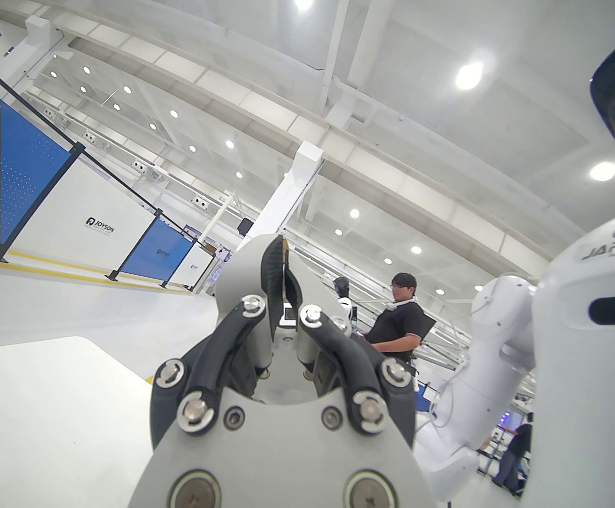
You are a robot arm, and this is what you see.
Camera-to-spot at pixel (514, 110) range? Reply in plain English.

Looks like 3.35 m.

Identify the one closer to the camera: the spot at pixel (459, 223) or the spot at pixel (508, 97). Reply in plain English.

Going with the spot at pixel (508, 97).

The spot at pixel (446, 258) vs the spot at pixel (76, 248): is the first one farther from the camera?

Yes.

